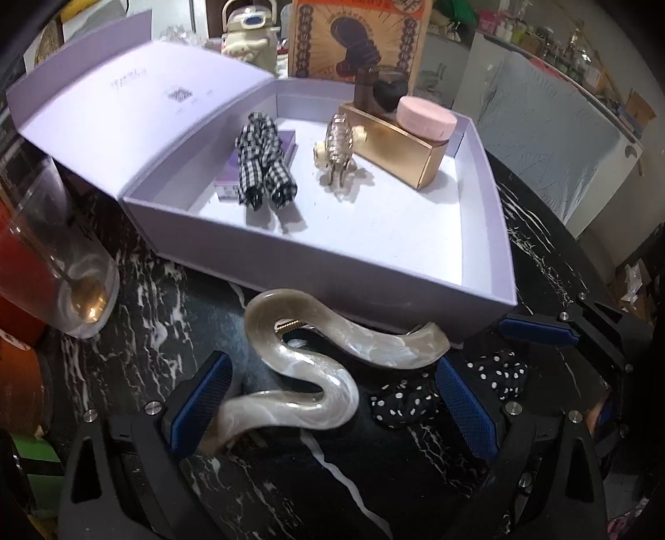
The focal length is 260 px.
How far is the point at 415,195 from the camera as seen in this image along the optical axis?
0.200 m

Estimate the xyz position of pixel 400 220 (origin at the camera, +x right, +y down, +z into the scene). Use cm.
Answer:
(5.2, -4.6, 18.4)

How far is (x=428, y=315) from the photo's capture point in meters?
0.118

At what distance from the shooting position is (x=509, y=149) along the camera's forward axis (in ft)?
1.817

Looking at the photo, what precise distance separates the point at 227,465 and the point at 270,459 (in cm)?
2.4

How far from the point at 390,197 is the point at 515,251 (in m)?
0.125

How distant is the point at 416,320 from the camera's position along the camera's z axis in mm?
126

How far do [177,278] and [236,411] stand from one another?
10.7 centimetres

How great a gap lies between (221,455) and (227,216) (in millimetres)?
160

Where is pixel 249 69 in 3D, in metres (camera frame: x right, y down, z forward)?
(-0.091, -0.235, 0.201)

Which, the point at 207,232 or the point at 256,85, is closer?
the point at 207,232

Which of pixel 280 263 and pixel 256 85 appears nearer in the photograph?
pixel 280 263

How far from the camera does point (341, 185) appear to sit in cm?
19.8

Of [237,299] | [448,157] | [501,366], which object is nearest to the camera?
[501,366]

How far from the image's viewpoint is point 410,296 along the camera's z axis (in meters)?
0.108

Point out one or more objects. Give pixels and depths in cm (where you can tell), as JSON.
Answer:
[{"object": "box lid", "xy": [125, 112]}, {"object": "spoon", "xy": [89, 301]}, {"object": "lavender box", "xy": [374, 270], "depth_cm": 10.0}, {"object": "gold carton", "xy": [395, 146], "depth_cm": 18.6}, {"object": "pink compact", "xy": [426, 119], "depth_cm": 15.1}, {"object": "checked bow", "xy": [262, 162], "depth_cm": 15.8}]

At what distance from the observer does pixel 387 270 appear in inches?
3.81

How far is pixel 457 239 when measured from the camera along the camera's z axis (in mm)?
179
